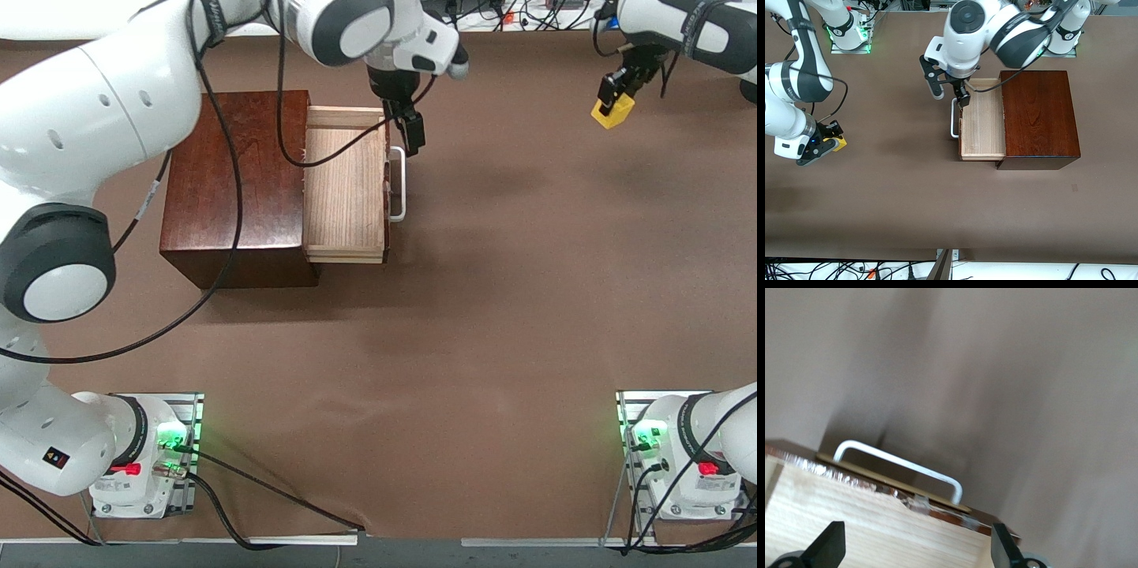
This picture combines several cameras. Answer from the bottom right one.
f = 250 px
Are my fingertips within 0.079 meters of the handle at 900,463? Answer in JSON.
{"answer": false}

